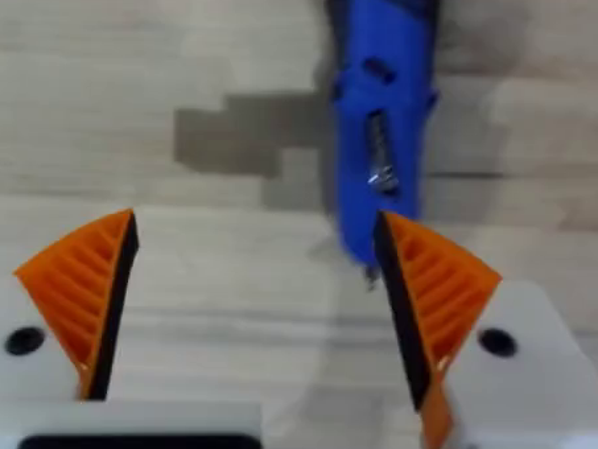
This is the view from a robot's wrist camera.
The segment joining the surface at (473, 193) and the surface at (279, 433) has a length of 24 cm.
The surface at (279, 433) sits 39 cm from the camera.
The surface at (186, 116) sits 29 cm from the camera.
The direct distance between the surface at (252, 132) and the surface at (388, 416) works out to 25 cm.
